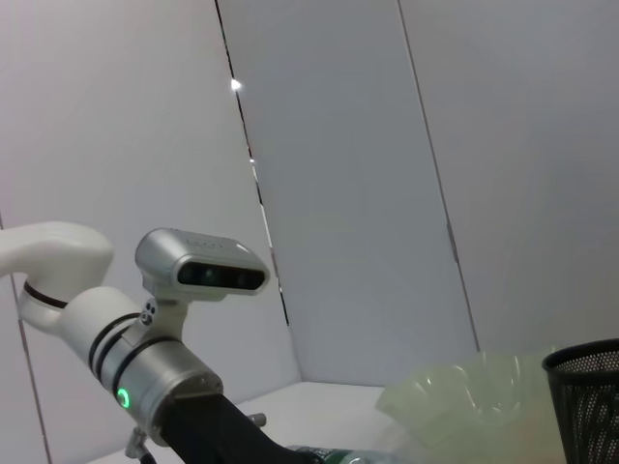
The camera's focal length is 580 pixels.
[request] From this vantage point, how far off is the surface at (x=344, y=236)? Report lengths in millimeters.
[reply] roughly 857mm
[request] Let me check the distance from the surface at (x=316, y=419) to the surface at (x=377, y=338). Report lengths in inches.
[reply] roughly 5.7in
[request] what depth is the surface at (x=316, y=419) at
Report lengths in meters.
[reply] roughly 0.769m
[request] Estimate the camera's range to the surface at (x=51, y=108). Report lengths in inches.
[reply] roughly 33.4in
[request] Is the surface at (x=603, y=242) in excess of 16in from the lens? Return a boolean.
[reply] true
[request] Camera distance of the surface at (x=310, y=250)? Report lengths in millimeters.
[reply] roughly 930mm
